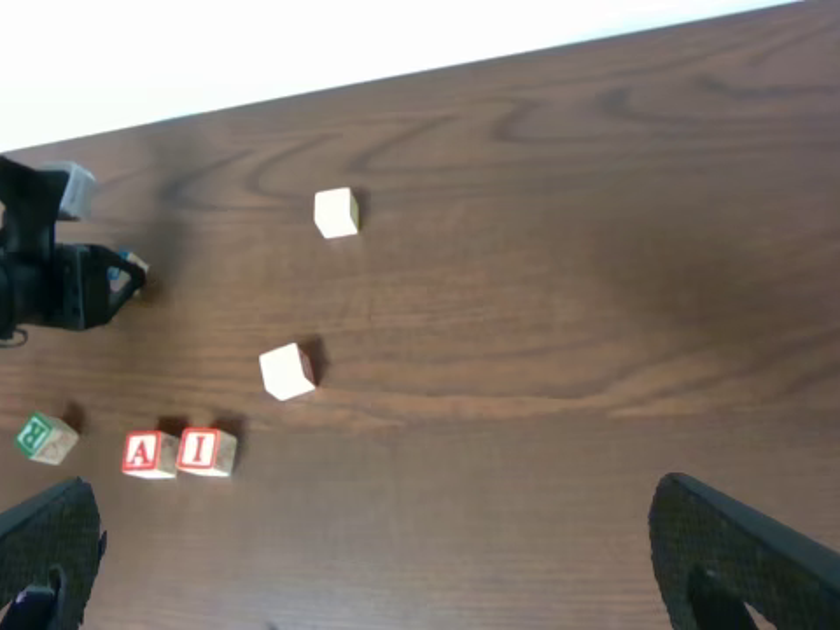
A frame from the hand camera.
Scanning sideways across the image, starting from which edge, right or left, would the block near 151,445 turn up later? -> right
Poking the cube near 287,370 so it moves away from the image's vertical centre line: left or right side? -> right
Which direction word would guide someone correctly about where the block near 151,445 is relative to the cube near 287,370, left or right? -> left
